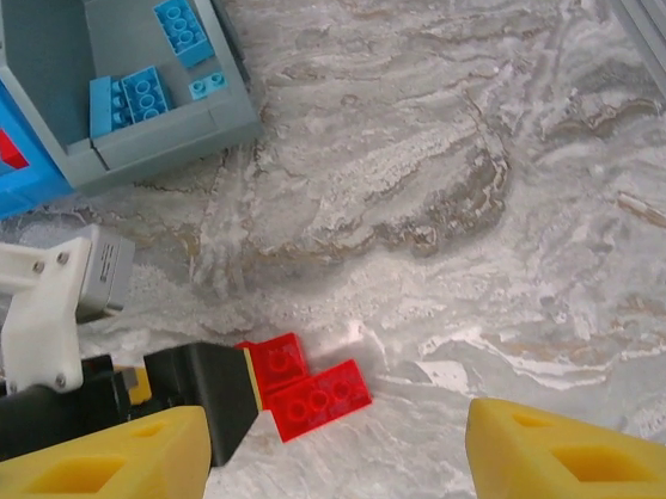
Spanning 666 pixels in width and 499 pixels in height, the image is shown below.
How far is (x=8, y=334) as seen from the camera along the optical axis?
0.711 ft

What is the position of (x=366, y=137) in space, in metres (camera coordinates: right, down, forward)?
(0.027, -0.092, 0.383)

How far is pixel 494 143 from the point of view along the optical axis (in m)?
0.366

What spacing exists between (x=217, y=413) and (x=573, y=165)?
1.002 ft

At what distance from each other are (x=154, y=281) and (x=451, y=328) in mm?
232

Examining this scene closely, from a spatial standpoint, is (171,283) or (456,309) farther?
(171,283)

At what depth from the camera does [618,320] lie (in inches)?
12.40

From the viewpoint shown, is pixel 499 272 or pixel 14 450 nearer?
pixel 14 450

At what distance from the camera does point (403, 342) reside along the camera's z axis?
331 mm

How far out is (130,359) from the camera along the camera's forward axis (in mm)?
355

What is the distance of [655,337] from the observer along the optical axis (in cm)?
30.9

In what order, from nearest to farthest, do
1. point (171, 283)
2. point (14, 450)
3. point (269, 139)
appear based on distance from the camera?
point (14, 450) → point (171, 283) → point (269, 139)

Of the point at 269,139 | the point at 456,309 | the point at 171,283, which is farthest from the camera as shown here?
the point at 269,139

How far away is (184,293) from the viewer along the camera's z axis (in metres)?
0.365

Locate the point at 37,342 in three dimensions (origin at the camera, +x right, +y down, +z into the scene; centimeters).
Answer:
(-13.2, 4.2, 20.7)

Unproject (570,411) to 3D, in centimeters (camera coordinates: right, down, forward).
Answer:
(15.5, 10.6, 30.3)

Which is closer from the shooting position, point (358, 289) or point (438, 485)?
point (438, 485)

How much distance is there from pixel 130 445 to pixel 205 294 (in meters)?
0.297

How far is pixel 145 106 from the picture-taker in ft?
1.308

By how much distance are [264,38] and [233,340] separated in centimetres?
27.5

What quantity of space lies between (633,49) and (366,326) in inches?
12.20

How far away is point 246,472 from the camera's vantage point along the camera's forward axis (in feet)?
1.050

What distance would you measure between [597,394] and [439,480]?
118mm
